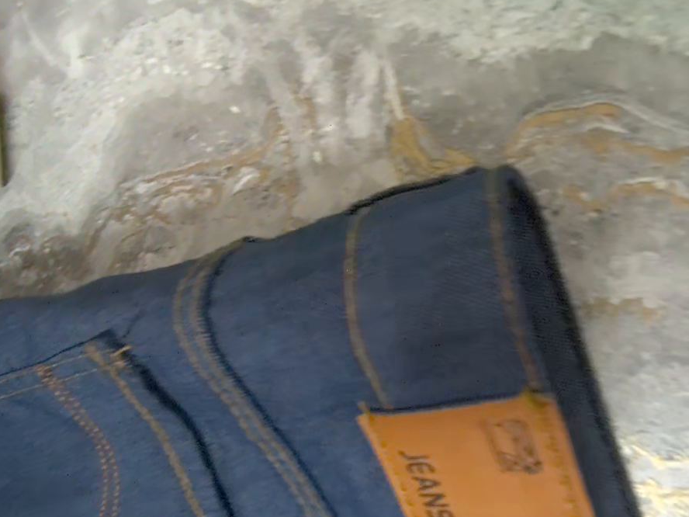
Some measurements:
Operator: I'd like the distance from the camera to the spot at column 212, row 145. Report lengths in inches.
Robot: Roughly 8.1 in from the viewpoint.
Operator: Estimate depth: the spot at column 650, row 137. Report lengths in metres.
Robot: Roughly 0.131 m.
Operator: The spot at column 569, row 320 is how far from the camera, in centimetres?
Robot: The camera is 13.9 cm from the spot at column 569, row 320.
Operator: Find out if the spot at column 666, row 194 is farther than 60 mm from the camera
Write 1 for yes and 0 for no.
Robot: 1
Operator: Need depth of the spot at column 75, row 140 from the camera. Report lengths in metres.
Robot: It's roughly 0.240 m from the lens.
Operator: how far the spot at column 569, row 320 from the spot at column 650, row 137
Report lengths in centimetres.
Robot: Around 5.3 cm.
